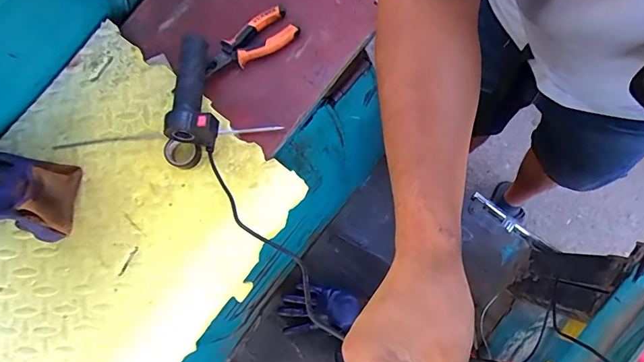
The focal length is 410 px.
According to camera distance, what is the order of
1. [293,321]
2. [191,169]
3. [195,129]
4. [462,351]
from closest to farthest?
[462,351]
[195,129]
[191,169]
[293,321]

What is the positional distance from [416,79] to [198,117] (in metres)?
0.322

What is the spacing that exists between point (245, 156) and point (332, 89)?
0.162 metres

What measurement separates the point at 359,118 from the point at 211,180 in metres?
0.276

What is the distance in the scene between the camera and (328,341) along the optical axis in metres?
0.925

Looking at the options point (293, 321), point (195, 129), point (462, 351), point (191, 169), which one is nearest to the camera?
point (462, 351)

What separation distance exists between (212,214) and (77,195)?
0.598ft

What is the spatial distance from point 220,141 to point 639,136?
2.022 feet

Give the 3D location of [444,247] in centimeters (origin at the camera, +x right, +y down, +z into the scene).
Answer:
(8.3, 4.5, 26.7)

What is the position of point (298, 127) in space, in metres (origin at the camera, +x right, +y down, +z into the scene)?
(-0.032, -0.079, 0.632)

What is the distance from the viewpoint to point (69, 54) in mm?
648

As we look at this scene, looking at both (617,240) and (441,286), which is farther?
(617,240)

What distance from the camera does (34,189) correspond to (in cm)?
57.0

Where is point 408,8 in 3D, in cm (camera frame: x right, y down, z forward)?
(6.8, -13.3, 31.9)

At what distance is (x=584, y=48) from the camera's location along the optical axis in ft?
1.086

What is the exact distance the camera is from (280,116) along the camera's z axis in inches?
24.10

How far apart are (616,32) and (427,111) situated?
15.2 cm

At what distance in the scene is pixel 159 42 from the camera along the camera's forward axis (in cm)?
65.2

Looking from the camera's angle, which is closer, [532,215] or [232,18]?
[232,18]

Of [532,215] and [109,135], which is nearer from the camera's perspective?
[109,135]

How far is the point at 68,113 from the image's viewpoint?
2.064 feet

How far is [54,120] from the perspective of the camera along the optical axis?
0.633m

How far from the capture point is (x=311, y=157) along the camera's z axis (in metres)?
0.698
